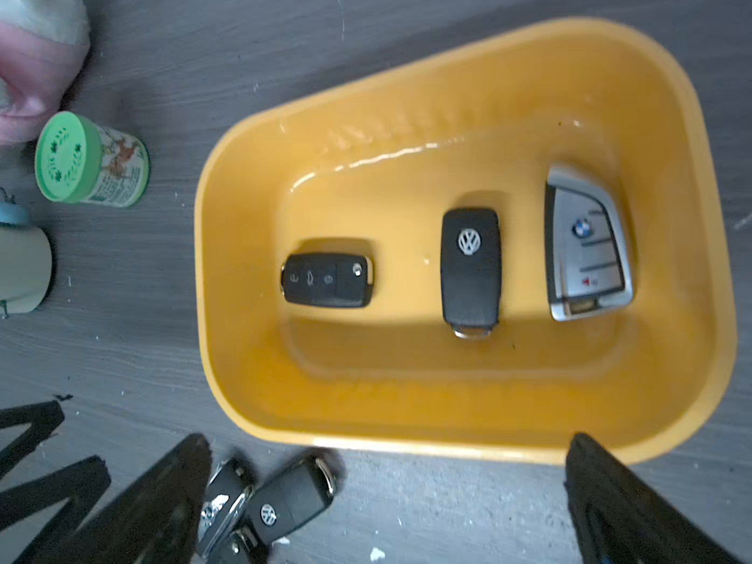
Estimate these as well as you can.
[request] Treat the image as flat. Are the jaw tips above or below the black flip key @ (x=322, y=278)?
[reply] The jaw tips appear below the black flip key @ (x=322, y=278) in the image.
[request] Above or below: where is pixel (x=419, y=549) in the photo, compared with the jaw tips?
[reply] Pixel (x=419, y=549) appears below the jaw tips in the photo.
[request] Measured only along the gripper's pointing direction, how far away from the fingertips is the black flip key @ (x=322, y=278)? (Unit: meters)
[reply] 0.136 m from the fingertips.
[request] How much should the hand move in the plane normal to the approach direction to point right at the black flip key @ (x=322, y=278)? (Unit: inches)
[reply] To center the black flip key @ (x=322, y=278) on the tool axis, the gripper moves 2.0 in to the left and 1.4 in down.
